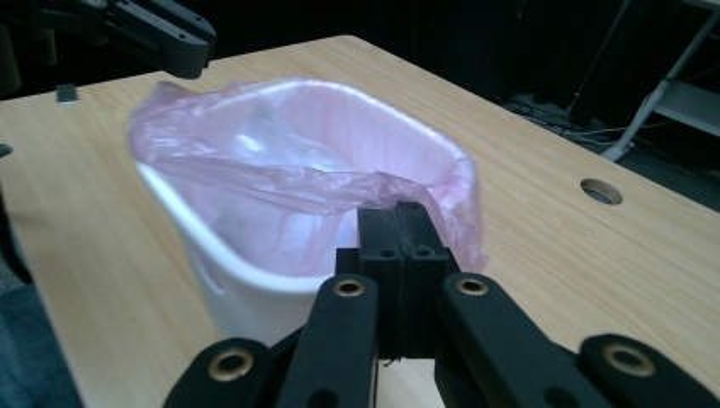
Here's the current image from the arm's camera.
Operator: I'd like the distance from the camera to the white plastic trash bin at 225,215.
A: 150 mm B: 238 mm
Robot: A
